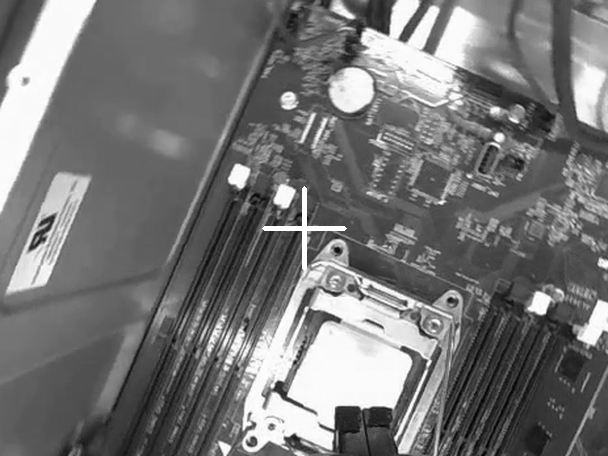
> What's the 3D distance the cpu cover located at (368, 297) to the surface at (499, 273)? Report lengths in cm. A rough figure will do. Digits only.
6
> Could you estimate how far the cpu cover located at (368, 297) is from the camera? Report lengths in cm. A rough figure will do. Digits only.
22
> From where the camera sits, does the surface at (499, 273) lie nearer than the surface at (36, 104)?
No
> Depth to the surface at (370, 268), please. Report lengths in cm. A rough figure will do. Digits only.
23
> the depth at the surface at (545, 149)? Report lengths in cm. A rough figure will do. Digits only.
23
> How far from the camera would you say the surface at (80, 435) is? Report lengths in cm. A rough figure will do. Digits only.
23
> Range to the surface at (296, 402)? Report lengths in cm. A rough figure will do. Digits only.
23
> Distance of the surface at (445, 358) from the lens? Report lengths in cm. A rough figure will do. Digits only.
23
